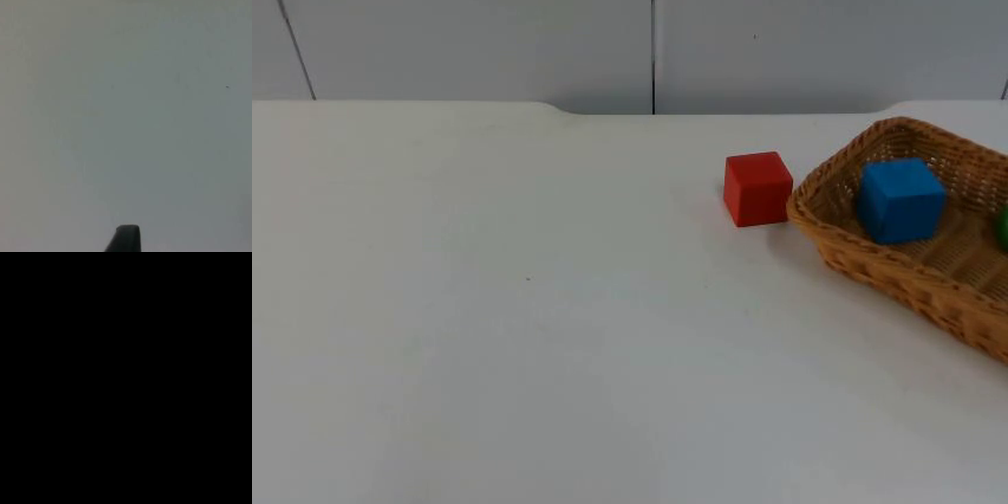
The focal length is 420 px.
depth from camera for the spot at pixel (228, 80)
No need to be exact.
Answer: 561 mm.
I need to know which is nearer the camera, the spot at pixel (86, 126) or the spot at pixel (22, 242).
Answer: The spot at pixel (22, 242).
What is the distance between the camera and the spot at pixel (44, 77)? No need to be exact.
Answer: 588 mm.
